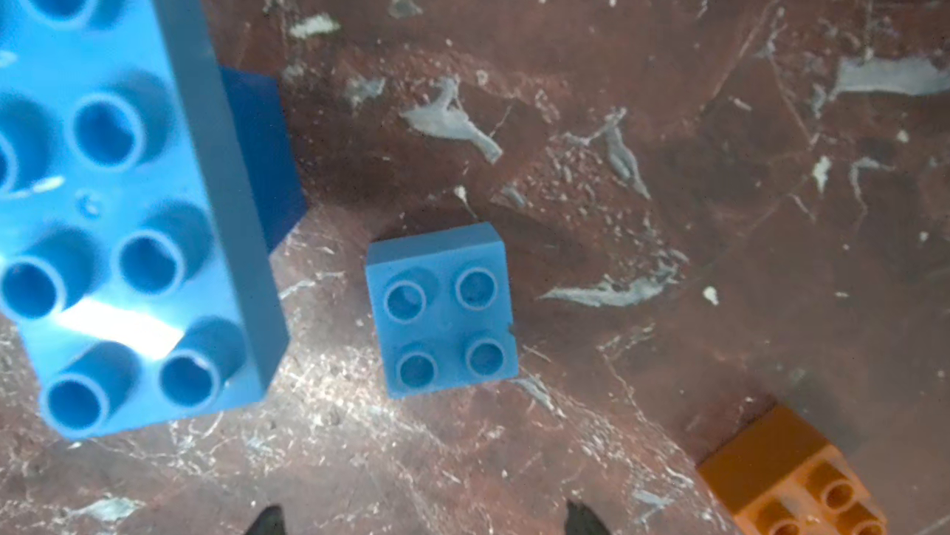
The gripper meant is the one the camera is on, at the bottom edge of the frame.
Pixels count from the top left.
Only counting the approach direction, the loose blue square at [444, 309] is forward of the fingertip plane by 0.04 metres.
